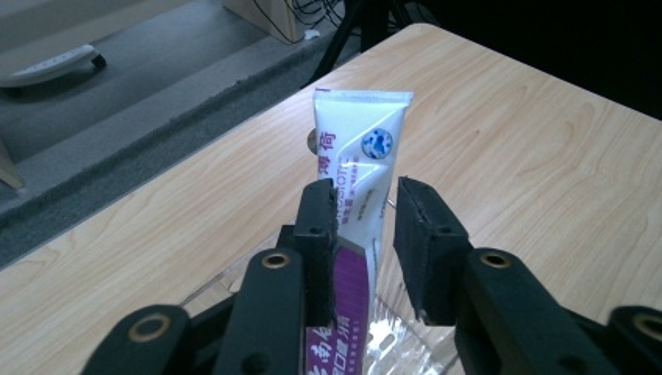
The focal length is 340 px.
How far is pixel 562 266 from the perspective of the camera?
0.831 ft

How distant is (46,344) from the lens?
0.788ft

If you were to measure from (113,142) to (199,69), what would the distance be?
477 millimetres

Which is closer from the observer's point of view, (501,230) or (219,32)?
(501,230)

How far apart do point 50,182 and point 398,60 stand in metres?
1.246

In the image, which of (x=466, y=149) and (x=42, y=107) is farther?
(x=42, y=107)

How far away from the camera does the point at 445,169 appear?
31.4cm

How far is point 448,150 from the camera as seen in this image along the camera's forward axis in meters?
0.327

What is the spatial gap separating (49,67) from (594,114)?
1.756 metres

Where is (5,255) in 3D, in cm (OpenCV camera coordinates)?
(-93.6, 19.4, 96.8)

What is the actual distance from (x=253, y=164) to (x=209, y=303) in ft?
0.443

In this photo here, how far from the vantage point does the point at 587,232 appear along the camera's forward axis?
0.881ft

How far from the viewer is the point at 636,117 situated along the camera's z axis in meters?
0.340

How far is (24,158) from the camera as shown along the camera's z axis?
1192 millimetres

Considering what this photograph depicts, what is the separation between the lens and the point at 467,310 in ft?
0.230

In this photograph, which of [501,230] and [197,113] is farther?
[197,113]

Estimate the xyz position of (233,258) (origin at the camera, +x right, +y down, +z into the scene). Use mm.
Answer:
(-79, 57, 272)

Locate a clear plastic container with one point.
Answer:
(402,344)
